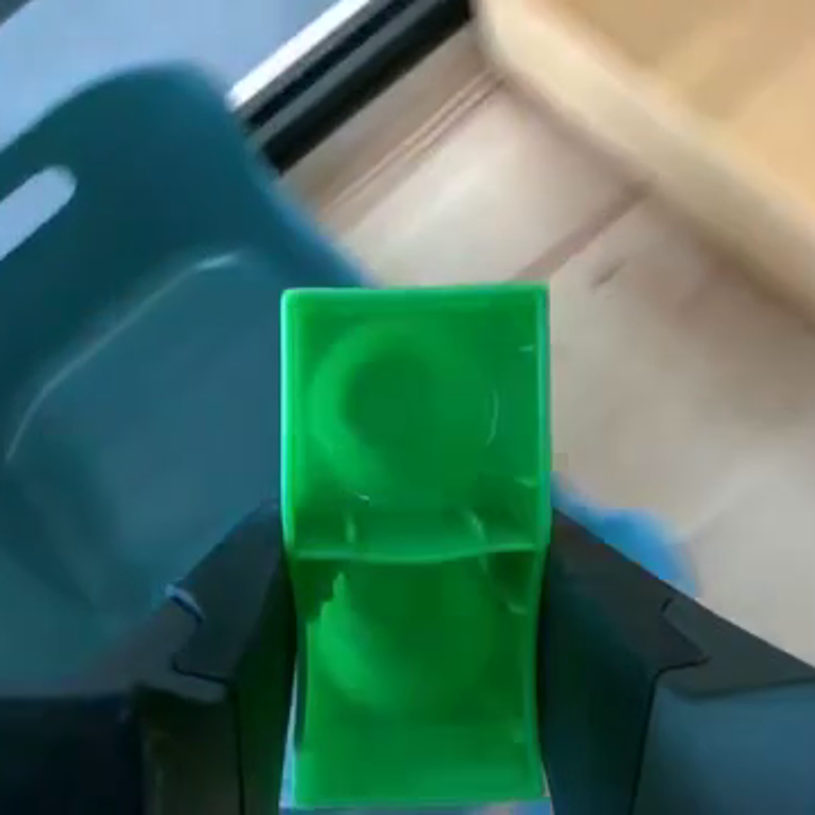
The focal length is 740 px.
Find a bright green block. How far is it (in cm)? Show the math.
Location: (415, 363)
Endpoints: (286, 545), (546, 545)
Span in the image = 546 - 286 = 260 px
Physical span ≈ 3.1 cm
Depth = focal length × physical span / span in the image = 740 × 3.1 / 260 = 8.8 cm
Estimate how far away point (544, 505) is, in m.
0.085
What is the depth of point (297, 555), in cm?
8.5
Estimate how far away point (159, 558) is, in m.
0.234
